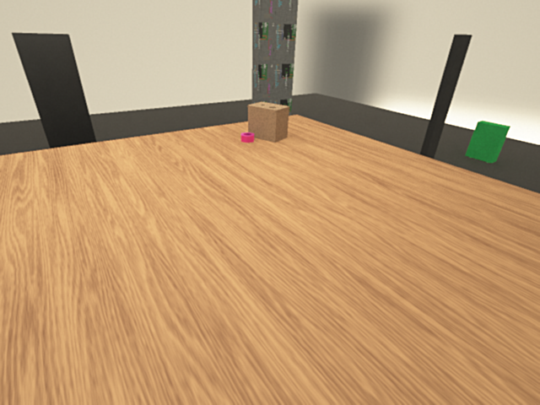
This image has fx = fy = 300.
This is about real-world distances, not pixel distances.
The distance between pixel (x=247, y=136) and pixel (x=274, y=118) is 0.077 m.
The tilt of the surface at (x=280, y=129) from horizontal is 90 degrees.
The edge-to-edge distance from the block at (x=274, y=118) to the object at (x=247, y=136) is 0.015 m.
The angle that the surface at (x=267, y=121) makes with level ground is 90 degrees.
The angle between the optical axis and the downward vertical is 61 degrees.
